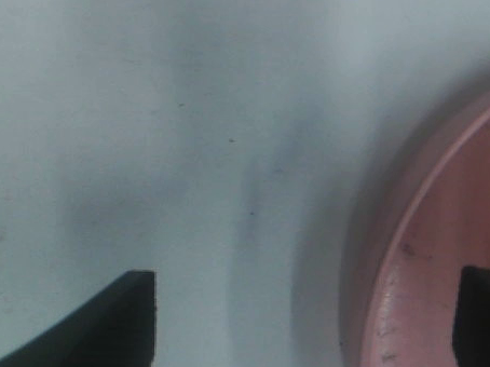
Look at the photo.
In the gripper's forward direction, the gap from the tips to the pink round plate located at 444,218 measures 6.9 cm.
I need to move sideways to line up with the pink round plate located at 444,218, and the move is 5.0 cm to the right.
